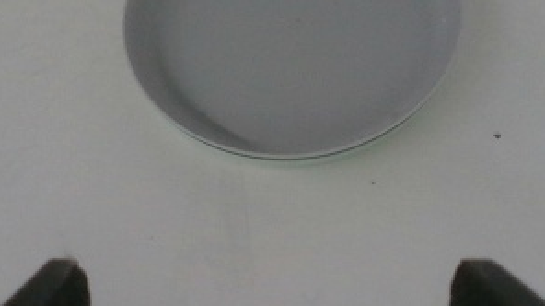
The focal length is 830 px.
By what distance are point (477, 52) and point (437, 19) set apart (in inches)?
1.10

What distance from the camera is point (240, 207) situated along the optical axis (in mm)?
424

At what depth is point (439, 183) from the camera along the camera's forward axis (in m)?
0.42

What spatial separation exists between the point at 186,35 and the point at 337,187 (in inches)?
4.88

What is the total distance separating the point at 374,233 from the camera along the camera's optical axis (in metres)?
0.41

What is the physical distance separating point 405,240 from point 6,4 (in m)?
0.27

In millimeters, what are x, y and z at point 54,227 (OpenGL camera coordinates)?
(-112, -38, -427)

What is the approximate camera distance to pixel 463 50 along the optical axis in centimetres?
45.5

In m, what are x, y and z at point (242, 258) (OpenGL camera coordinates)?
(-0.015, -0.052, -0.412)

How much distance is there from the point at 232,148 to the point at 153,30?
9.4 centimetres

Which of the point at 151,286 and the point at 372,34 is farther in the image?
the point at 372,34

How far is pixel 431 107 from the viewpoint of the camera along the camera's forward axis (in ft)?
1.45

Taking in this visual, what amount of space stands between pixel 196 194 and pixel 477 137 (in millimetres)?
146

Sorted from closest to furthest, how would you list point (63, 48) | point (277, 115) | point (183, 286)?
point (183, 286) → point (277, 115) → point (63, 48)

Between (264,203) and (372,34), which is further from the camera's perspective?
(372,34)

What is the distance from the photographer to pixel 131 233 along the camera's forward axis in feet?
1.39

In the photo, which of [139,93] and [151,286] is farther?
[139,93]

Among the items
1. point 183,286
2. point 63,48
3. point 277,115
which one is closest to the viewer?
point 183,286

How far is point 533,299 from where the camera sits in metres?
0.10

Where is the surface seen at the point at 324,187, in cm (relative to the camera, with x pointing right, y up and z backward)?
(2.6, -1.7, -42.5)

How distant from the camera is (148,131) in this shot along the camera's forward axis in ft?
1.47

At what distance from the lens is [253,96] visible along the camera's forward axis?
0.45 meters

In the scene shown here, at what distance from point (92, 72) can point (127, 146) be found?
2.10 inches
